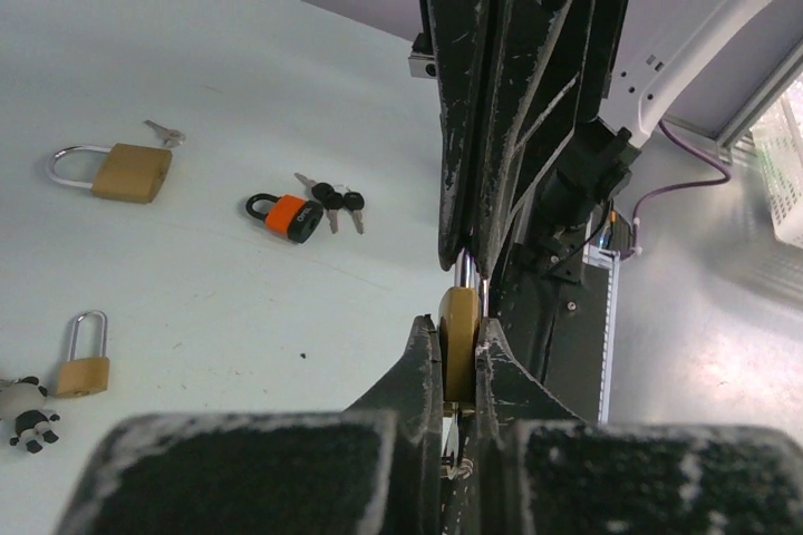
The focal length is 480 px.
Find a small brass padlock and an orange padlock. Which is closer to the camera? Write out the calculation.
Small brass padlock: pixel (83, 372), depth ≈ 36.2 cm
Orange padlock: pixel (293, 216), depth ≈ 47.7 cm
Comparison: 36.2 < 47.7
Closer to the camera: small brass padlock
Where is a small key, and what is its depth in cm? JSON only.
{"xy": [352, 200], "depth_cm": 52.4}
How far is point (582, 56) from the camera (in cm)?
15.8
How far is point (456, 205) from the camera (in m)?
0.139
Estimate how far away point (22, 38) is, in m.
0.546
